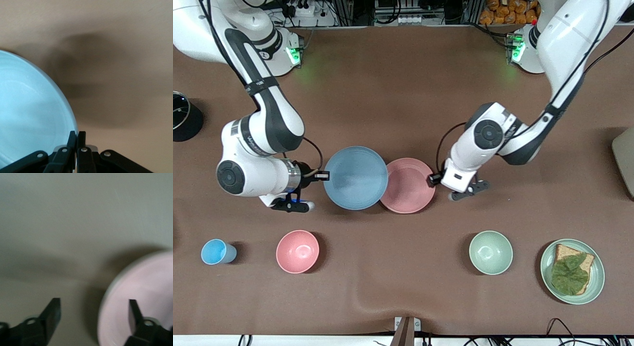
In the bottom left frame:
> Which way should the end effector shift to line up with the pink plate @ (x=165, y=298), left or right? Tell me briefly.
The pink plate @ (x=165, y=298)? right.
> From the tips of the fingers, how far forward along the approach axis is the pink plate @ (x=165, y=298)? Tell me briefly.
Around 7.2 centimetres to go.
